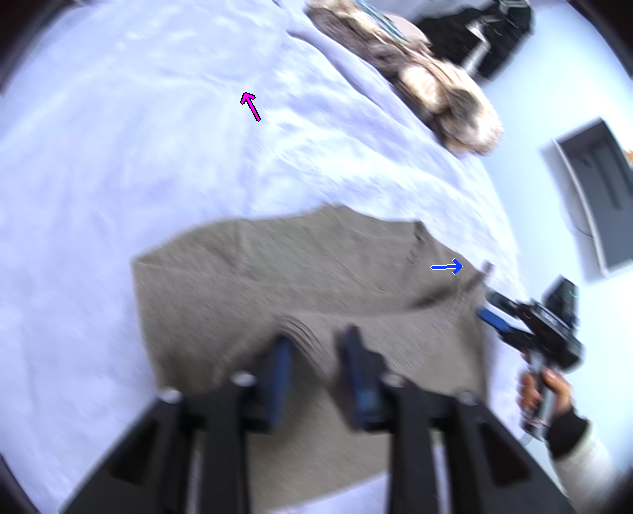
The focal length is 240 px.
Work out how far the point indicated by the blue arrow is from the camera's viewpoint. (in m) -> 0.336 meters.
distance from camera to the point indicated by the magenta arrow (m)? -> It's 0.247 meters away.
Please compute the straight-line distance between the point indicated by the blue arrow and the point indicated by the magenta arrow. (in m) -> Somewhere around 0.397 meters.
